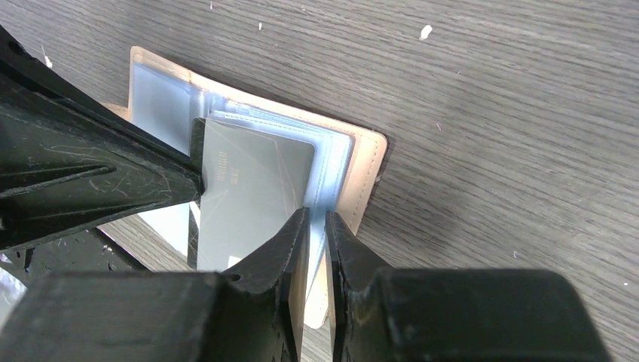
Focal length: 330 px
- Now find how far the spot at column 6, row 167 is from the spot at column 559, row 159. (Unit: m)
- 0.200 meters
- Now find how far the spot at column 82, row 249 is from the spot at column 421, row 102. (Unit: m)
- 0.276 meters
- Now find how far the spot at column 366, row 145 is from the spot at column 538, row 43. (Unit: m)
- 0.071 meters
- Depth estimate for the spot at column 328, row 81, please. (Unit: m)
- 0.148 meters
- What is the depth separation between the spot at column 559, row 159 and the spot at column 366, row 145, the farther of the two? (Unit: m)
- 0.027 meters
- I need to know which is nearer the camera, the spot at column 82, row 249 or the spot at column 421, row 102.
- the spot at column 421, row 102
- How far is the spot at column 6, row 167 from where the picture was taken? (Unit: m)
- 0.118 meters
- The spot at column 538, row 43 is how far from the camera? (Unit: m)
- 0.113 meters
